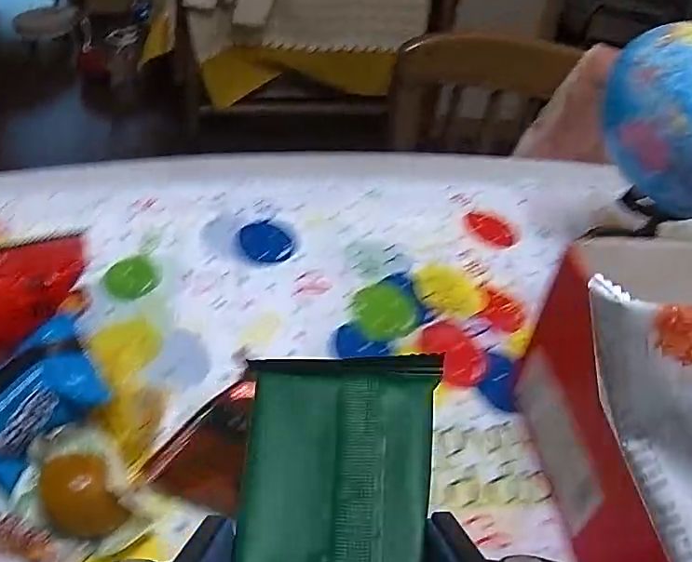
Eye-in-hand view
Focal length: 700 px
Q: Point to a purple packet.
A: This image doesn't seem to have a purple packet in it.
Q: Point to a red packet, then give the depth in centimeters.
A: (1, 295), 32.2 centimeters
Q: Locate a green snack packet and estimate the distance from the camera (centimeters).
A: (336, 490), 15.6 centimeters
Q: I need to know: is the blue packet over 12 centimeters from the camera?
A: Yes.
